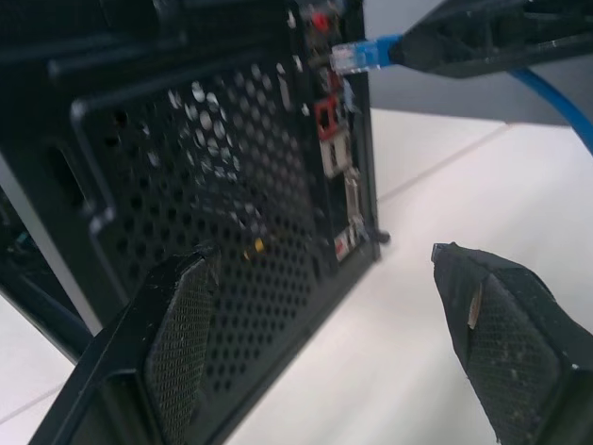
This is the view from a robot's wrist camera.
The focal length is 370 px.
<question>For the log: distance between the perforated grille at [213, 203] and the spot at [129, 218]?</question>
<answer>Around 35 millimeters.</answer>
<question>Is the spot at [377, 421] nearer than 300 millimeters to the camera or not?</question>
<answer>Yes.</answer>
<question>Find the depth of the perforated grille at [213, 203].</question>
<answer>Around 148 millimeters.</answer>
<question>How far into the scene is the spot at [443, 61], counting from the camera?</question>
<answer>Around 127 millimeters.</answer>
<question>Is the spot at [129, 218] in front of the spot at [222, 378], as seen from the camera?</question>
<answer>Yes.</answer>
<question>Depth check: is the spot at [153, 206] in front of the spot at [367, 384] from the camera's point of view?</question>
<answer>Yes.</answer>
<question>From the camera, how far is the spot at [126, 273]?</question>
<answer>Around 124 millimeters.</answer>
